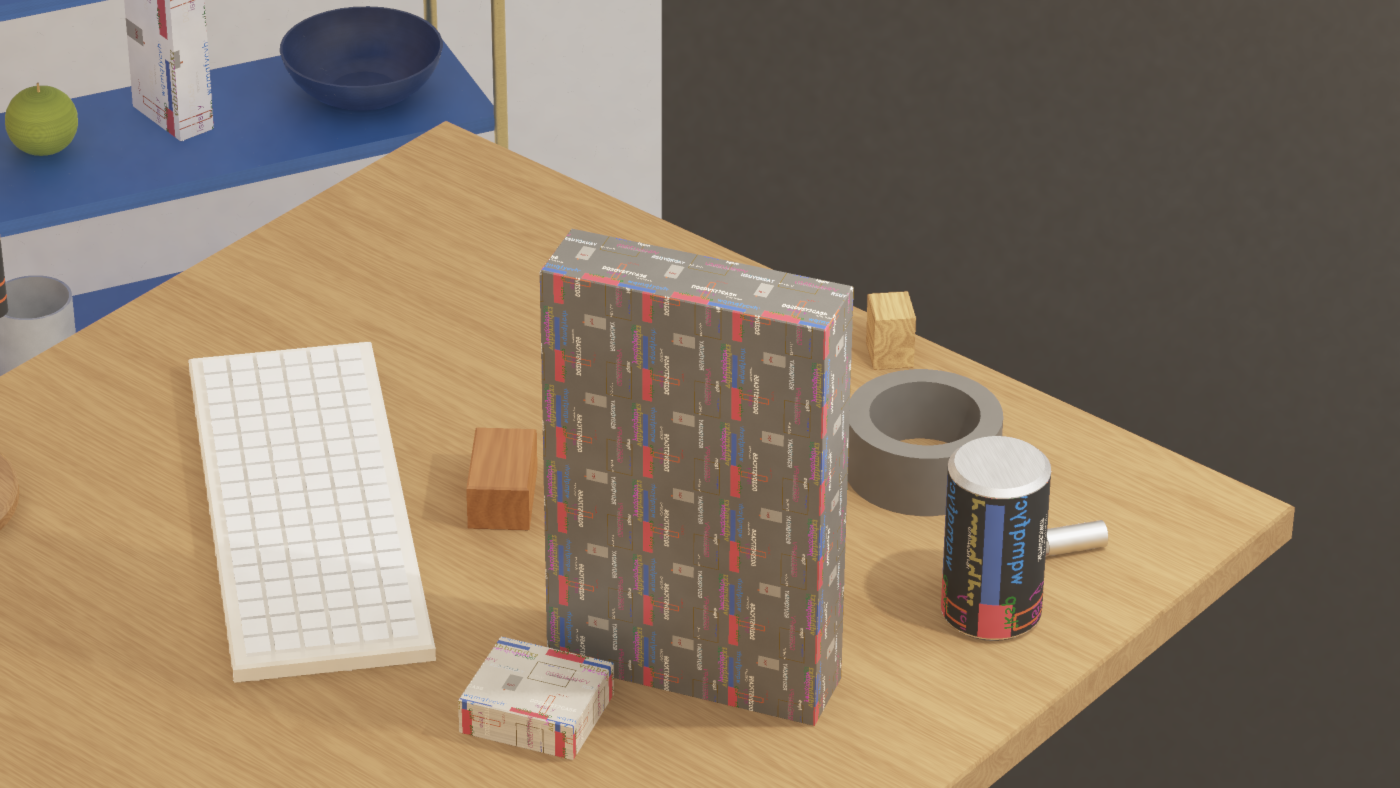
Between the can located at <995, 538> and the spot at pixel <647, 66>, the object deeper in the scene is the spot at pixel <647, 66>.
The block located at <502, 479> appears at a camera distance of 278 centimeters.
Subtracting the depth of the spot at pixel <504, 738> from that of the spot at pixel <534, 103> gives 230 centimeters.
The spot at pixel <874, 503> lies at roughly 282 centimeters from the camera.
